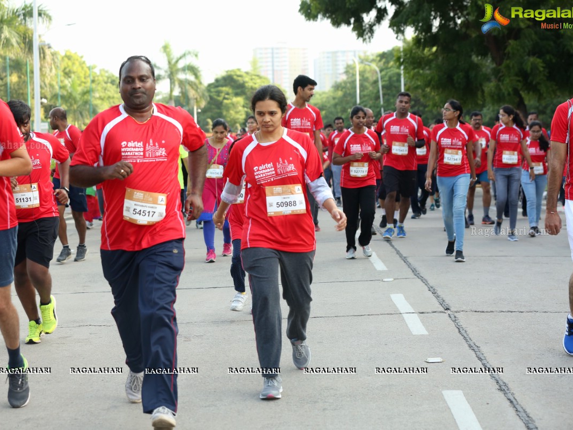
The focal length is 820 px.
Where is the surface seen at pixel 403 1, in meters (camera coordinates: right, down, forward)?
(3.67, -6.67, 25.73)

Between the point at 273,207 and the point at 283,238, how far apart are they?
22 centimetres

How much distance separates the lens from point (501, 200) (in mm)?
13507

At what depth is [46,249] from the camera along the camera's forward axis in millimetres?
6958

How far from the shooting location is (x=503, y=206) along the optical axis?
44.5 feet

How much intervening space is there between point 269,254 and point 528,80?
19094 mm

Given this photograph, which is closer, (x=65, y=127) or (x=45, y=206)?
(x=45, y=206)

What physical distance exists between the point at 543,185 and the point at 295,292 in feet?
31.1

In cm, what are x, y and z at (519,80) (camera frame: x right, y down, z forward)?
(636, -368, 2248)

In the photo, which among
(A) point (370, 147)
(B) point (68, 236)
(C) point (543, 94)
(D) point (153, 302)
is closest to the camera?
(D) point (153, 302)

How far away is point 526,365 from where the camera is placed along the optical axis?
5640 millimetres

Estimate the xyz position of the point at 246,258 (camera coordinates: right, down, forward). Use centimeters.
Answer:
(-26, 28, 529)

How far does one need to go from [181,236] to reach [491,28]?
2016cm

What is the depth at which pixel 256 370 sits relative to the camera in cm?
573

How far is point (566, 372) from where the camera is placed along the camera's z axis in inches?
215

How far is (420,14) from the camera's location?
2392cm

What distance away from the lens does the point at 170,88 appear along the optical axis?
227 ft

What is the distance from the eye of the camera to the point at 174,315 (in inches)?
178

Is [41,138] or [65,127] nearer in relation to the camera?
[41,138]

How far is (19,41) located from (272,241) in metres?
36.8

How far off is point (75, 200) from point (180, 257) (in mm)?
8090

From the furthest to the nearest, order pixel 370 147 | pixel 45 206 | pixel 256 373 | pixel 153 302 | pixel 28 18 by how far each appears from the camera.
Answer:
1. pixel 28 18
2. pixel 370 147
3. pixel 45 206
4. pixel 256 373
5. pixel 153 302

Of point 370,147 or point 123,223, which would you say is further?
point 370,147
